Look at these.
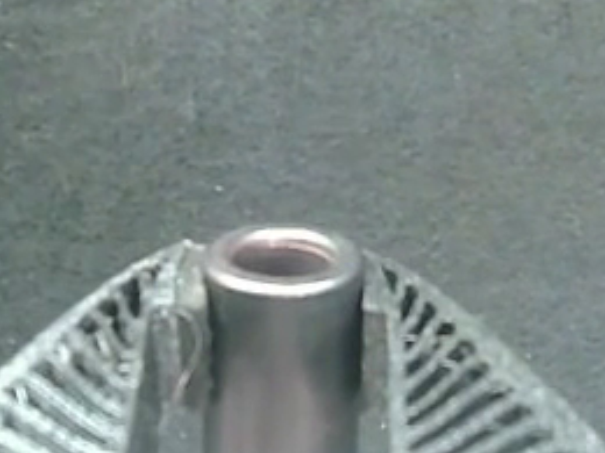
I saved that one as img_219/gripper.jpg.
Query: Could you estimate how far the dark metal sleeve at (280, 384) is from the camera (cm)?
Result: 12.5 centimetres.
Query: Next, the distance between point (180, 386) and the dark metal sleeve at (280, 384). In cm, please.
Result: 1.2 centimetres.
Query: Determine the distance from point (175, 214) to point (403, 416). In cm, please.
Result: 13.2 centimetres.
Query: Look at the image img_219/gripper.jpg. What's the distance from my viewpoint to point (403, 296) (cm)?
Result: 12.7 centimetres.
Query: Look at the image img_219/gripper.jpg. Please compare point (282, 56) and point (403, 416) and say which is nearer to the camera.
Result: Point (403, 416).
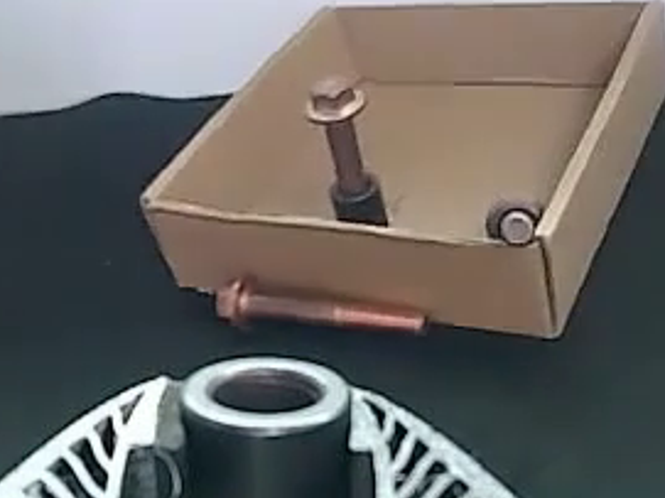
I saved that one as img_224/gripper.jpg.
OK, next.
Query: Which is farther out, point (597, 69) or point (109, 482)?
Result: Point (597, 69).
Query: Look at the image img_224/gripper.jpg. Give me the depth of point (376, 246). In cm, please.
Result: 36.1 centimetres.
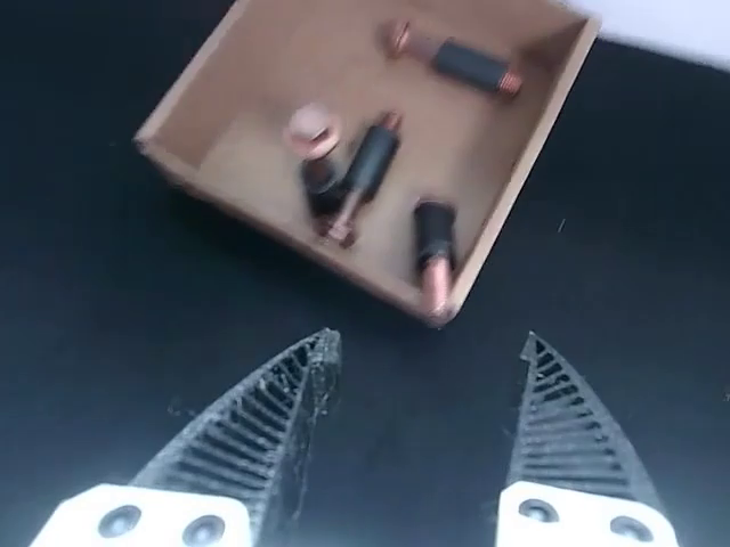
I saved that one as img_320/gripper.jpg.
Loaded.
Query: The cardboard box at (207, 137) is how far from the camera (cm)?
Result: 25.5 centimetres.
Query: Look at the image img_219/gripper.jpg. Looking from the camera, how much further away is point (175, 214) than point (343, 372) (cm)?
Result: 10.2 centimetres.
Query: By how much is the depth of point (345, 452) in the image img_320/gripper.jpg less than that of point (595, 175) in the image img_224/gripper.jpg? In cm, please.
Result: 14.3 centimetres.
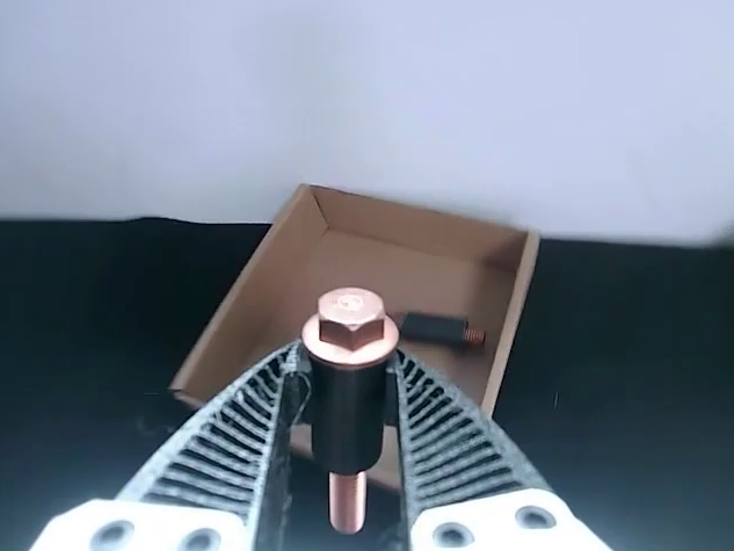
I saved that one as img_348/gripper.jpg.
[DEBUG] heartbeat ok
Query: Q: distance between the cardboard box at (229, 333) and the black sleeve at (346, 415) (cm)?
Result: 19.2 centimetres.
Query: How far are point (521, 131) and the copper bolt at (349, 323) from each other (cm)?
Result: 21.9 centimetres.
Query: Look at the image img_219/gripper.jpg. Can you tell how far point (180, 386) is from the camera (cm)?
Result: 12.4 centimetres.
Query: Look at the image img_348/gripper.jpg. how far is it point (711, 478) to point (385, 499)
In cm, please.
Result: 15.7 centimetres.
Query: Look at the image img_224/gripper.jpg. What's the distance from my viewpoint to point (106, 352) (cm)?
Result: 40.1 centimetres.
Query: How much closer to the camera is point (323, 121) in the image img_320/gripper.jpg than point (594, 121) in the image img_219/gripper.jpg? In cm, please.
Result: 3.2 centimetres.
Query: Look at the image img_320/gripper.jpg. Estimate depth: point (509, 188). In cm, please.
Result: 21.6 centimetres.
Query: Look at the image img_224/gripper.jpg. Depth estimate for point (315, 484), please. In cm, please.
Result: 12.3 centimetres.
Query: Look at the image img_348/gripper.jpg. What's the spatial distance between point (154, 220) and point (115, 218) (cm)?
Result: 3.8 centimetres.
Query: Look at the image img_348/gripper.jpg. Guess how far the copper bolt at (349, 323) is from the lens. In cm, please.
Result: 11.6 centimetres.
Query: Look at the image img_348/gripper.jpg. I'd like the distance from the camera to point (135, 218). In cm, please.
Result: 42.4 centimetres.
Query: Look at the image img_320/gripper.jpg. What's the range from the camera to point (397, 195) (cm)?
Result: 25.6 centimetres.
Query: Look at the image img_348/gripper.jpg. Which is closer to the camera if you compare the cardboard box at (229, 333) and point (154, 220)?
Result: The cardboard box at (229, 333).
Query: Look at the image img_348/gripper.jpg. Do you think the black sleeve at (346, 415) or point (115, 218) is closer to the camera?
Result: The black sleeve at (346, 415).
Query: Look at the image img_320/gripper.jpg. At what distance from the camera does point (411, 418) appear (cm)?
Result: 23.0 centimetres.
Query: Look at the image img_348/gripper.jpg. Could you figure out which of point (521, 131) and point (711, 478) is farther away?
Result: Point (521, 131).
